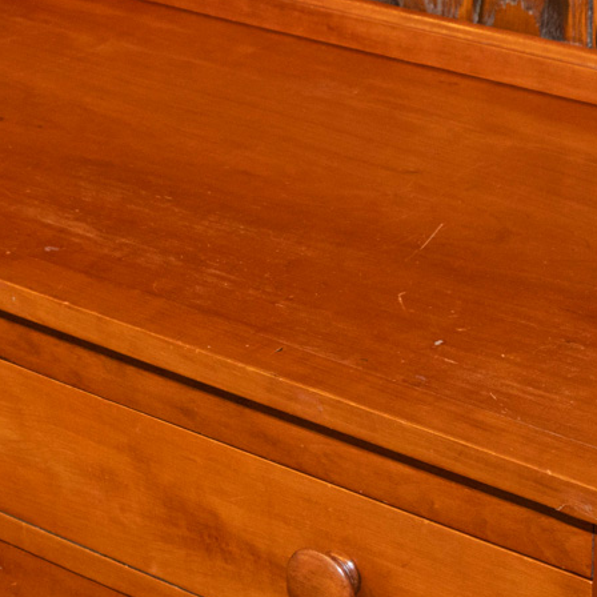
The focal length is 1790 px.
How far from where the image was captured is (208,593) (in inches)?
53.0

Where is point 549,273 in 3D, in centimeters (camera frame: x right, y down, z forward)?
(18, -2, 131)

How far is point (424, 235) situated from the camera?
4.48 feet

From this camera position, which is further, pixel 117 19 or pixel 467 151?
pixel 117 19

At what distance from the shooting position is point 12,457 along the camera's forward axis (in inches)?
56.5

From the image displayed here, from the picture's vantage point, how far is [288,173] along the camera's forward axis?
4.83 ft

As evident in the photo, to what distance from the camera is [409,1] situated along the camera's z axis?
1.69m

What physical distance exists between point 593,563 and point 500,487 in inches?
2.9

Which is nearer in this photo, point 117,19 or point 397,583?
point 397,583

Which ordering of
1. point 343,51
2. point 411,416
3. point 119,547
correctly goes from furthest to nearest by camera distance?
1. point 343,51
2. point 119,547
3. point 411,416

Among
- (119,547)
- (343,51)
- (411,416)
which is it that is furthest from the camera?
(343,51)

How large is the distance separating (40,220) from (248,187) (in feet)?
0.56

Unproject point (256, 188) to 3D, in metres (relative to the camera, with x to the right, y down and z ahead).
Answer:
(-0.03, -0.09, 1.45)

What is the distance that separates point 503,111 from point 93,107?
0.36m

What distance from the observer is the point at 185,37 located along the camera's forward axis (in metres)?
1.76

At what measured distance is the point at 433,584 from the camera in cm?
119

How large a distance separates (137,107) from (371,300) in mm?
416

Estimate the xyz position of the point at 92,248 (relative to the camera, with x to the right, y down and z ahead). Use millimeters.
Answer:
(-156, -38, 1362)

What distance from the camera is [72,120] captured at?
62.1 inches

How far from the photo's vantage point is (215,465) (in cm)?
129

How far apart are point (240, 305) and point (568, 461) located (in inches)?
11.6

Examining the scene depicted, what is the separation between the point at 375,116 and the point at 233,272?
1.01 feet

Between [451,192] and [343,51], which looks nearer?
[451,192]
